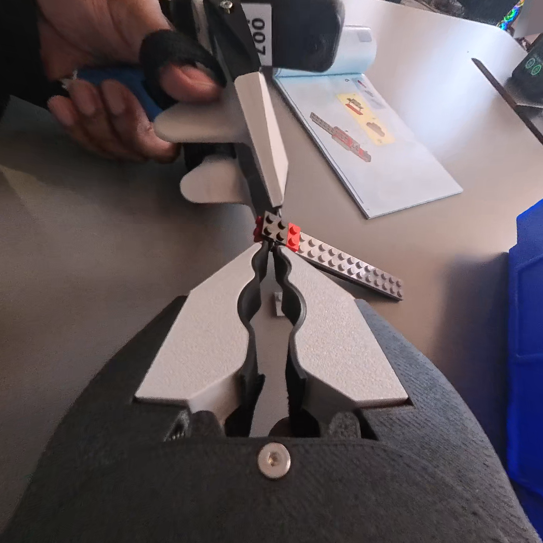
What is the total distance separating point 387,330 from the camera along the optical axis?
0.08m

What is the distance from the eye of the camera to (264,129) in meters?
0.13

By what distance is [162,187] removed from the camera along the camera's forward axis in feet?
0.68

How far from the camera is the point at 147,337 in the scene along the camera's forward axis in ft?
0.26

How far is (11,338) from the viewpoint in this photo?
14.3 cm

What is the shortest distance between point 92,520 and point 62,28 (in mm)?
222

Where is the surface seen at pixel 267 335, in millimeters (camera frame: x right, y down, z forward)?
(-2, 40, 170)

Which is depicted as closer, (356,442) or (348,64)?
(356,442)

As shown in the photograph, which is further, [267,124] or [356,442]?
[267,124]

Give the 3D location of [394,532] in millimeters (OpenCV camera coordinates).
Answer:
(19, 41, 42)

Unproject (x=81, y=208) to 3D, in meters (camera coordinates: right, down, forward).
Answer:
(-0.126, -0.042, 0.185)

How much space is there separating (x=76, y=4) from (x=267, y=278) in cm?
17.9

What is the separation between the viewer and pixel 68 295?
0.16 metres

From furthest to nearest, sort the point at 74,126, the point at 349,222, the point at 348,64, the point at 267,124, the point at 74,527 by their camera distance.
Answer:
the point at 348,64
the point at 349,222
the point at 74,126
the point at 267,124
the point at 74,527

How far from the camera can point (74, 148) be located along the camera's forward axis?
20.7cm

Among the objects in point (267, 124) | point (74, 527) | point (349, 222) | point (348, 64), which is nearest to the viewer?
point (74, 527)

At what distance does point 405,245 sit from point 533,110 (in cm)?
39.6

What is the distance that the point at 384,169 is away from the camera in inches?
10.51

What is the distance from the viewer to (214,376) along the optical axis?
0.07 metres

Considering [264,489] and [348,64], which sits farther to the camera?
[348,64]

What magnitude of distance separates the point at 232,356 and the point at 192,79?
0.436 feet

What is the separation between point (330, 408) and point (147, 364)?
48mm

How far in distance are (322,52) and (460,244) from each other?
19.4 cm
